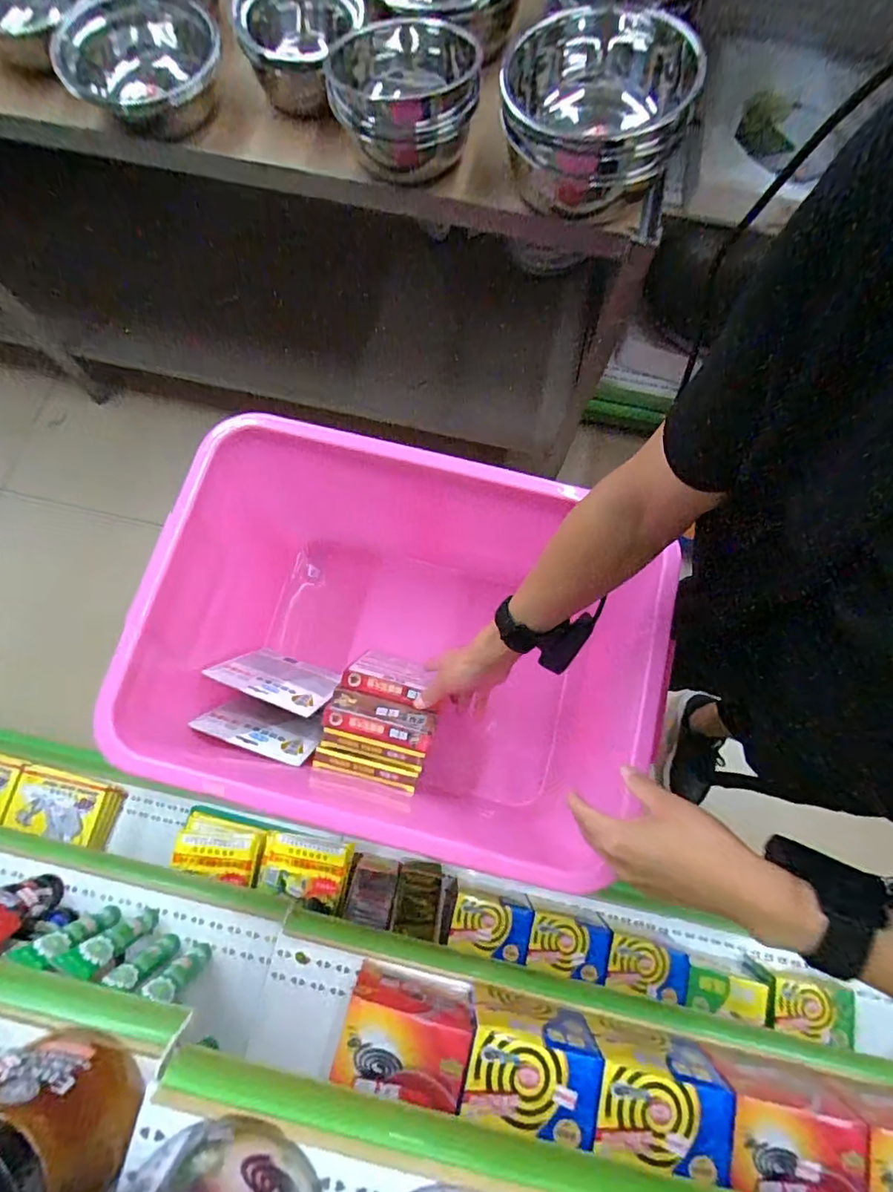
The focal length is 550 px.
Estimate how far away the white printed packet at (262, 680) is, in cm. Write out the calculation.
Edges: (213, 665), (323, 707)
Actual size: about 16.2 cm
Apparent size = sqrt((323 - 213)^2 + (707 - 665)^2) = 118 px
Depth = focal length * actual size / apparent size = 550 * 16.2 / 118 = 75.5 cm
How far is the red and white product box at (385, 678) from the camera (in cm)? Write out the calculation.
Edges: (347, 667), (426, 687)
Actual size: about 11.2 cm
Apparent size = sqrt((426 - 347)^2 + (687 - 667)^2) = 81 px
Depth = focal length * actual size / apparent size = 550 * 11.2 / 81 = 76.0 cm
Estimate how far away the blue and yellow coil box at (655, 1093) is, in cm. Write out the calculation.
Edges: (599, 1023), (727, 1187)
Actual size: about 22.2 cm
Apparent size = sqrt((727 - 599)^2 + (1187 - 1023)^2) = 208 px
Depth = focal length * actual size / apparent size = 550 * 22.2 / 208 = 58.7 cm
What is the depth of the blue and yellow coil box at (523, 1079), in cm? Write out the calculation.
Edges: (541, 1000), (523, 1136)
Actual size: about 14.8 cm
Apparent size = sqrt((541 - 523)^2 + (1136 - 1000)^2) = 137 px
Depth = focal length * actual size / apparent size = 550 * 14.8 / 137 = 59.4 cm
